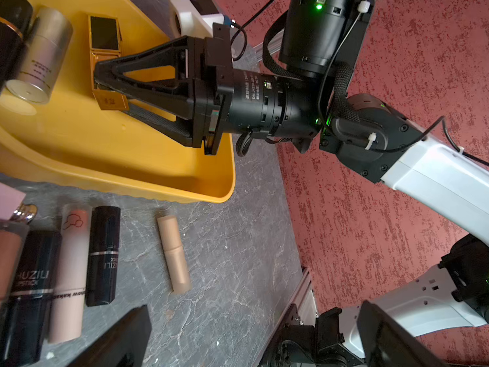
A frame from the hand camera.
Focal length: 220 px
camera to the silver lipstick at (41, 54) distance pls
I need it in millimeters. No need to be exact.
166 millimetres.
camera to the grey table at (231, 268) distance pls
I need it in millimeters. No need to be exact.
371 millimetres.
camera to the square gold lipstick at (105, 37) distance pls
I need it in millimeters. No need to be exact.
192 millimetres.
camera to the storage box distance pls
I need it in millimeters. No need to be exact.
134 millimetres.
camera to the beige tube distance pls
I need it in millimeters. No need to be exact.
249 millimetres.
